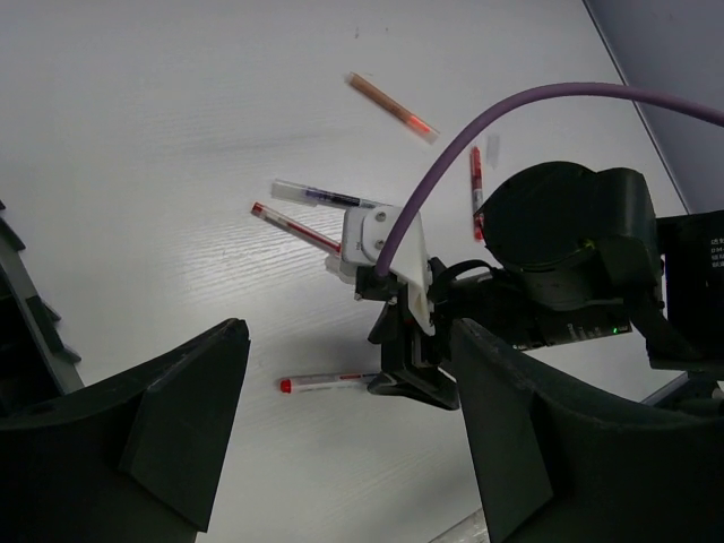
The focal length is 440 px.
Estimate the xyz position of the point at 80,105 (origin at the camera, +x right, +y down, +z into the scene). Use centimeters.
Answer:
(-23.3, -14.1, 36.0)

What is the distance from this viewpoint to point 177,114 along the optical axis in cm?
39.0

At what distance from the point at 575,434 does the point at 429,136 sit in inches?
18.73

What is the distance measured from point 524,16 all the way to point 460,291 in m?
0.558

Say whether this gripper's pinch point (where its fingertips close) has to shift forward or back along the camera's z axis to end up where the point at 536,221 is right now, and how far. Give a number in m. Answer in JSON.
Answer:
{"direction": "forward", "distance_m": 0.055}

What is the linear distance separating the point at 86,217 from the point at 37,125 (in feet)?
0.277

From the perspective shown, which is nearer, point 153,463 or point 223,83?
point 153,463

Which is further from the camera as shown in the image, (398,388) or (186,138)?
(186,138)

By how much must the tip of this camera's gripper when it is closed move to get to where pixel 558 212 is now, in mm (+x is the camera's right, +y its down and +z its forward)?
(93, -46, 50)

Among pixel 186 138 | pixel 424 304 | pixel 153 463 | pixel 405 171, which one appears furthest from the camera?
pixel 405 171

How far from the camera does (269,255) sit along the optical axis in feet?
1.270

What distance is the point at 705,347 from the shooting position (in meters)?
0.208

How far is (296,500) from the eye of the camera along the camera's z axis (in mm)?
339

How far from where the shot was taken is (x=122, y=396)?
8.2cm

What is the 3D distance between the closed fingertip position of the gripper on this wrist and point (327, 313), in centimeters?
24.5

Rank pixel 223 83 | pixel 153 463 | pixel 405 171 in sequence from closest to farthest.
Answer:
pixel 153 463, pixel 223 83, pixel 405 171

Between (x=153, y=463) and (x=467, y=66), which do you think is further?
(x=467, y=66)

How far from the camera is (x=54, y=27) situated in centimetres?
37.0

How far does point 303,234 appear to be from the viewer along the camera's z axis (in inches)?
15.94

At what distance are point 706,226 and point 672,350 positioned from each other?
0.215ft

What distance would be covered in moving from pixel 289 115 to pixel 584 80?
18.86 inches

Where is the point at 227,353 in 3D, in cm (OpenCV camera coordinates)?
(-4.0, 2.2, 12.9)

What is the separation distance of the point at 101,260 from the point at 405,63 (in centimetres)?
39.0

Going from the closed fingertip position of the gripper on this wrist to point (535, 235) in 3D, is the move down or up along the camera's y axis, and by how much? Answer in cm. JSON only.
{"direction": "up", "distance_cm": 3.5}

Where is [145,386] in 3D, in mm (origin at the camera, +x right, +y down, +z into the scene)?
(-44, 22, 87)

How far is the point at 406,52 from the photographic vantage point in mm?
524

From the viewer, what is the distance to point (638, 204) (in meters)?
0.187
